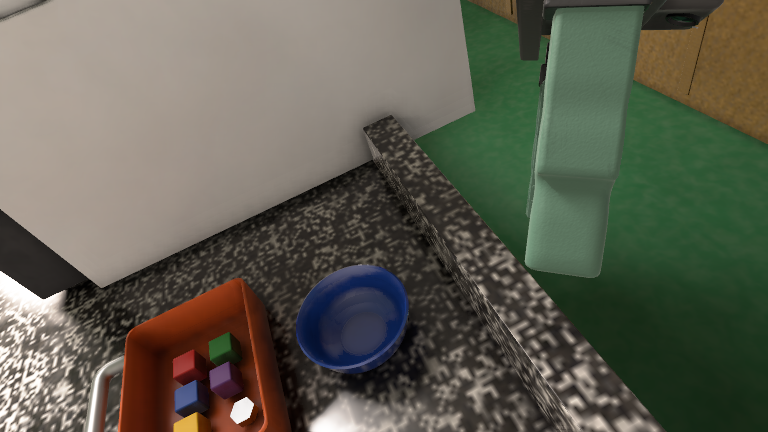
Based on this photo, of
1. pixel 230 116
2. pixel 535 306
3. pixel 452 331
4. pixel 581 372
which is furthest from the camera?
pixel 230 116

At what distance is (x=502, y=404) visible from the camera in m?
0.326

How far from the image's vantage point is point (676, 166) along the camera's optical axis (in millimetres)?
1584

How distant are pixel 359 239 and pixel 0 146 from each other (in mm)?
347

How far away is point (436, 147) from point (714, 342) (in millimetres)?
1270

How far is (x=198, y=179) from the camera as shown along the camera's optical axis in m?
0.488

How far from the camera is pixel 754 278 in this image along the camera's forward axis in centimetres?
123.8

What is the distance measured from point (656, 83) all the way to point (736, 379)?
1.295 metres

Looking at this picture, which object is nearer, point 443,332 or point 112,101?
point 443,332

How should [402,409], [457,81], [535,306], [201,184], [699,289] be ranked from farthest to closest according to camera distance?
[699,289]
[457,81]
[201,184]
[402,409]
[535,306]

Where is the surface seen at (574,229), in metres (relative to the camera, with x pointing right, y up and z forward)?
(0.054, -0.004, 0.124)

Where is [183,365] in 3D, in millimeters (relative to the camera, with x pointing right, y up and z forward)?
(-183, -137, 397)

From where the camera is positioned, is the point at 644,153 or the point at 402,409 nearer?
the point at 402,409

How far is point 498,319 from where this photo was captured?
12.25 inches

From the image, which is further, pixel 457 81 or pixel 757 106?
pixel 757 106

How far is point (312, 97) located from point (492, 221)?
1269 millimetres

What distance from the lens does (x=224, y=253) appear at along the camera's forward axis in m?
0.528

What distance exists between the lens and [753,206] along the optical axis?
4.569 feet

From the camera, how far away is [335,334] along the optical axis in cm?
39.6

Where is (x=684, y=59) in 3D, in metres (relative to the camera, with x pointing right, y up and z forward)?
(1.175, 0.612, 1.696)

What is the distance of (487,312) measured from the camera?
0.335m

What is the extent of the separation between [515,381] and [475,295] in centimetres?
7.1

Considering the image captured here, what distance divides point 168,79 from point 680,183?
5.495 ft
